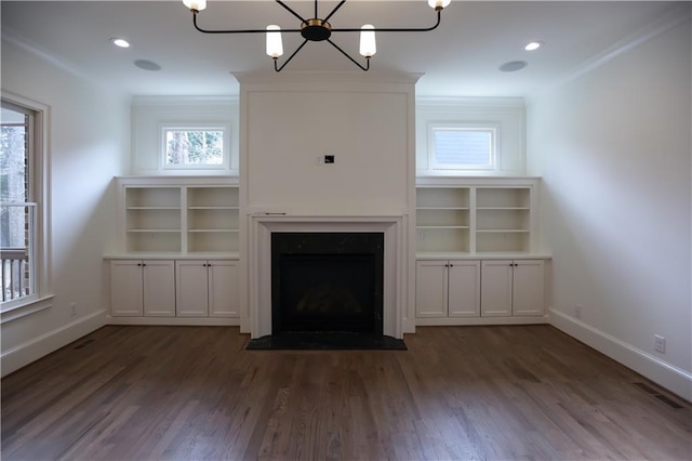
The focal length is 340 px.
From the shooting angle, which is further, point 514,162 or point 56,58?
point 514,162

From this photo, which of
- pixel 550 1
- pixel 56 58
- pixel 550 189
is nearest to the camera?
pixel 550 1

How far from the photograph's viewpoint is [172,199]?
4.48 m

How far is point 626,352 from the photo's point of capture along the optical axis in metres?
3.08

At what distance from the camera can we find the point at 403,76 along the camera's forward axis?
147 inches

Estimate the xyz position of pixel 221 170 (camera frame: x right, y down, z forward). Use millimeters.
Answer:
(-1666, -800, 4582)

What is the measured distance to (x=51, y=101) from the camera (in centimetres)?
333

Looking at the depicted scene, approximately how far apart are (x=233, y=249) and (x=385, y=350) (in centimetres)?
241

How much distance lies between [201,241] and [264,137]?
1.74 meters

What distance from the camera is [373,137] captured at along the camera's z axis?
380cm

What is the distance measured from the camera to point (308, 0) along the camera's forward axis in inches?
97.4

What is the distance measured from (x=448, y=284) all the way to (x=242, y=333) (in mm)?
2472

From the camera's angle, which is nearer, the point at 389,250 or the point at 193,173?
the point at 389,250

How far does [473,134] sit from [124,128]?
460 cm

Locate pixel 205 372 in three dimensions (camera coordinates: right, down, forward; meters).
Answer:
(-1.20, 1.22, 2.96)

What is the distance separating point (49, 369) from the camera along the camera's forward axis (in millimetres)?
2982

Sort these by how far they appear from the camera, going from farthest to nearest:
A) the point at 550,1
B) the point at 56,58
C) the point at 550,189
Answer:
1. the point at 550,189
2. the point at 56,58
3. the point at 550,1

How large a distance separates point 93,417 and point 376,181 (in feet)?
10.2

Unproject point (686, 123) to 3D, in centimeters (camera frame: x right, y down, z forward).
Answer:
(252, -79, 255)

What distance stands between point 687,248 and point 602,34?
1.85 m

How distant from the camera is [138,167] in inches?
181

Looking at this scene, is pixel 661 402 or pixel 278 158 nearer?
pixel 661 402

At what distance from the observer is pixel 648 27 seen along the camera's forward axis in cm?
277
